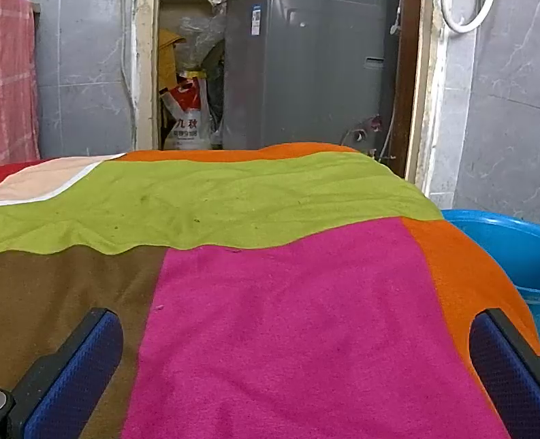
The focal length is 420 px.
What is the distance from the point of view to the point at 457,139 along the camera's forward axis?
104.7 cm

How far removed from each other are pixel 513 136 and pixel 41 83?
3.504 ft

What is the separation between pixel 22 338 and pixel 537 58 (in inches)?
39.88

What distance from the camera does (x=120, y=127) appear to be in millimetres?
823

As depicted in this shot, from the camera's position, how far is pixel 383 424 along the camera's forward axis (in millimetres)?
156

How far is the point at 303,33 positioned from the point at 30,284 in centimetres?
118.3

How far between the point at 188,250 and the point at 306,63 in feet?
3.638

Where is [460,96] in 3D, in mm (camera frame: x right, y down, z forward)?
(507, -325, 996)

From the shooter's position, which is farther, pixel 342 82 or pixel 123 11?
pixel 342 82

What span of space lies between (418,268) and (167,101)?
5.301 ft

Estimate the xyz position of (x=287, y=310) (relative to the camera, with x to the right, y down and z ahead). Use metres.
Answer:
(0.009, 0.049, 0.222)

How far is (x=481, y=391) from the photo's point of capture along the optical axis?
0.572 feet

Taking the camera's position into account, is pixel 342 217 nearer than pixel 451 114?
Yes

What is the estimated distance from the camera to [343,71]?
1.285 meters

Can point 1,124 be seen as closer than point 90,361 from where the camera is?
No

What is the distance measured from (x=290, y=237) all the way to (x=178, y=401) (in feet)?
0.517

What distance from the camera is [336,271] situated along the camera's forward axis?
252mm

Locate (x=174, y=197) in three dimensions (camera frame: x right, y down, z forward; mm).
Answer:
(-89, -20, 382)

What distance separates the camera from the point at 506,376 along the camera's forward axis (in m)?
0.083

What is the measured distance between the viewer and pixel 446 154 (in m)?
1.061

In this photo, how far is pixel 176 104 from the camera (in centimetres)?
168.7

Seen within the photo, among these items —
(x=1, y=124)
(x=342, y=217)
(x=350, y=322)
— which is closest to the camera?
(x=350, y=322)

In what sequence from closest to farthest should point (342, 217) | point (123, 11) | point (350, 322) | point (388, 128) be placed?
point (350, 322) < point (342, 217) < point (123, 11) < point (388, 128)
